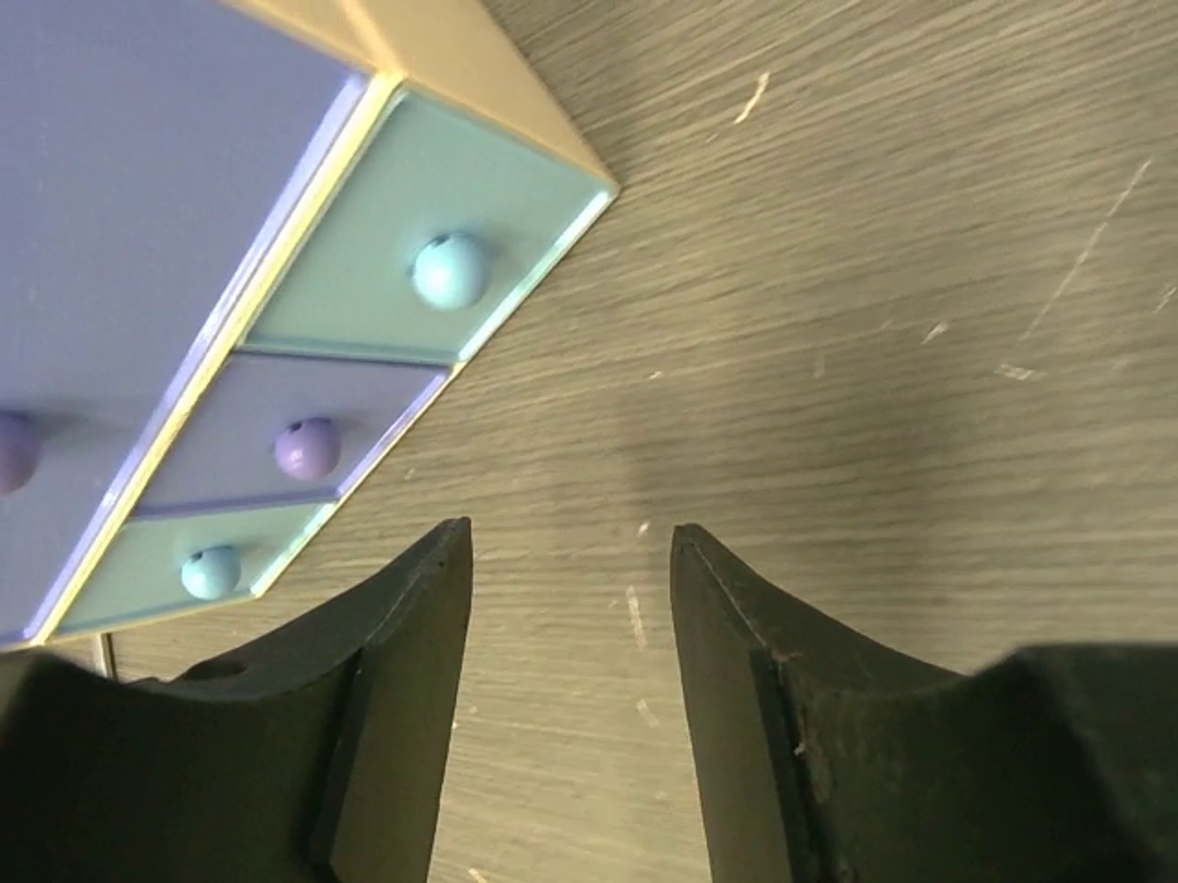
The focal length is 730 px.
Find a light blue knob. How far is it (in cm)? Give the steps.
Position in the image: (210, 574)
Opposite edges: (210, 549), (210, 600)
Size in the image = 600 - 549 = 51 px
Real size ≈ 1.9 cm
Distance from the camera = focal length × real size / size in the image = 730 × 1.9 / 51 = 27.2 cm
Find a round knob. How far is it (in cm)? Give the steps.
Position in the image: (451, 267)
Opposite edges: (413, 272), (488, 272)
Size in the image = 488 - 413 = 75 px
Real size ≈ 1.9 cm
Distance from the camera = focal length × real size / size in the image = 730 × 1.9 / 75 = 18.5 cm
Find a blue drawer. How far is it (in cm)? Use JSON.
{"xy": [438, 173], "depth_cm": 15.8}
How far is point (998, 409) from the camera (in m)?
0.148
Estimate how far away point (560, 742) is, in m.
0.216
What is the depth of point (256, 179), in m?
0.136
